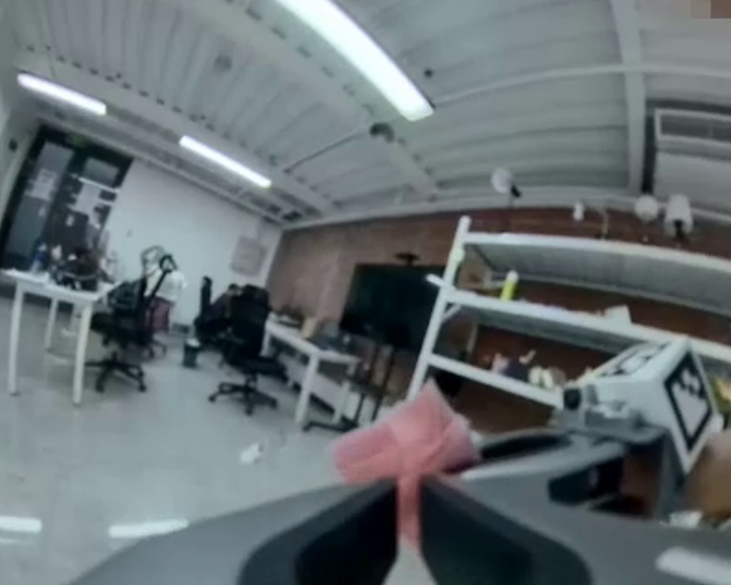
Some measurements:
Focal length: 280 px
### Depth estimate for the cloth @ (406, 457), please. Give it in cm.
12.2 cm

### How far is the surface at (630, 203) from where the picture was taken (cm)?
145.6 cm

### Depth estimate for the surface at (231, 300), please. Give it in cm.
252.3 cm

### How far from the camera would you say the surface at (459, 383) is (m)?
1.870 m

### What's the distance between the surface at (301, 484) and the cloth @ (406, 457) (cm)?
179.7 cm

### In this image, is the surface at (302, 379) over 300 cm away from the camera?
yep

